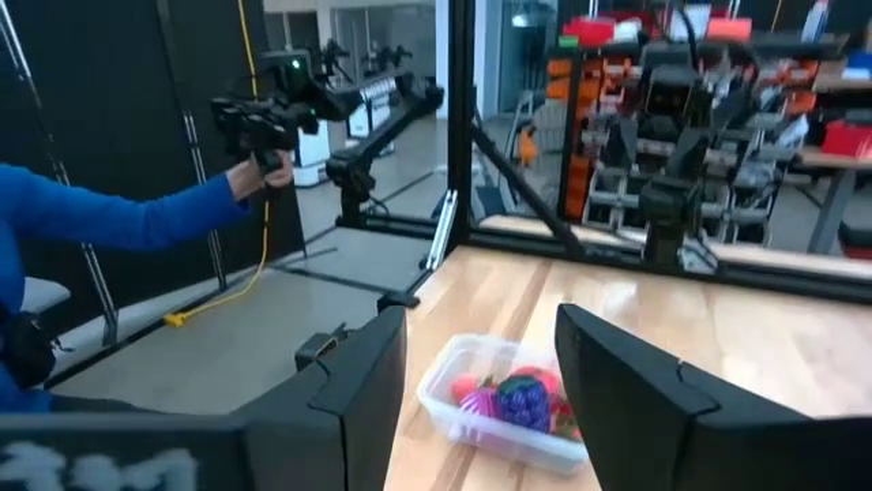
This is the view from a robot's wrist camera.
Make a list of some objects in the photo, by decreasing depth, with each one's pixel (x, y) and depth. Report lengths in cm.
red plastic bin: [589, 32], 231.8 cm
yellow cable: [176, 319], 208.8 cm
clear plastic container: [484, 356], 48.4 cm
red toy strawberry: [463, 385], 45.7 cm
purple toy grapes: [522, 400], 37.1 cm

